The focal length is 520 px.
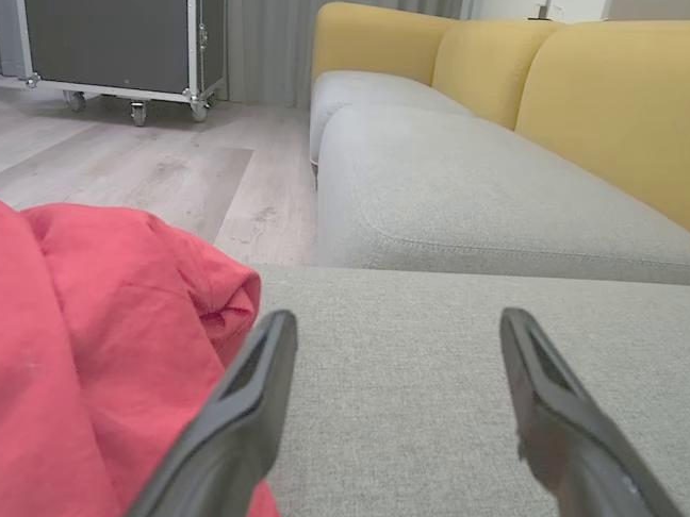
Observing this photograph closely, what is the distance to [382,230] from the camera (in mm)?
666

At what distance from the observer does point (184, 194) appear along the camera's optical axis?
67.54 inches

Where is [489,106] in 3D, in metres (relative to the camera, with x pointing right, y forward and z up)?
(0.512, 1.830, 0.537)

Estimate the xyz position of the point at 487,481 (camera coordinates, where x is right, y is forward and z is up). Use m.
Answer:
(0.063, 0.222, -0.100)

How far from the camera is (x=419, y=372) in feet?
0.957

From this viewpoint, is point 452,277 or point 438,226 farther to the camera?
point 438,226

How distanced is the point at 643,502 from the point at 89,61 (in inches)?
108.30

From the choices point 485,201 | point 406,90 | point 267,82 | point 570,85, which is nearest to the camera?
point 485,201

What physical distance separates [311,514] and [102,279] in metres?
0.121

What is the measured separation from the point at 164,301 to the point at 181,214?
1409 millimetres

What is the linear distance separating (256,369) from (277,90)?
3664 millimetres

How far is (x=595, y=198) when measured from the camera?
825mm

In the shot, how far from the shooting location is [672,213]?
880 mm

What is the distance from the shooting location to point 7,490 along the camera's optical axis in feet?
0.506

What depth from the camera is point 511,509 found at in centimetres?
20.9

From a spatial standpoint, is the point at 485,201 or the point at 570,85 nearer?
the point at 485,201

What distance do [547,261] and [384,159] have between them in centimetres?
37.9

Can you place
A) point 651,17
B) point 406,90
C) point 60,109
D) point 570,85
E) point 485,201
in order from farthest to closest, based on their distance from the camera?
point 60,109 → point 406,90 → point 651,17 → point 570,85 → point 485,201

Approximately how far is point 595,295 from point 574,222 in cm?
30.4

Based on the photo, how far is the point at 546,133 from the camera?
1430mm

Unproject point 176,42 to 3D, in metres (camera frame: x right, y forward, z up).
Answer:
(-0.734, 2.395, 0.949)

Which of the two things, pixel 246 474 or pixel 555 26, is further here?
pixel 555 26

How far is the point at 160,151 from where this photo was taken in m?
2.168
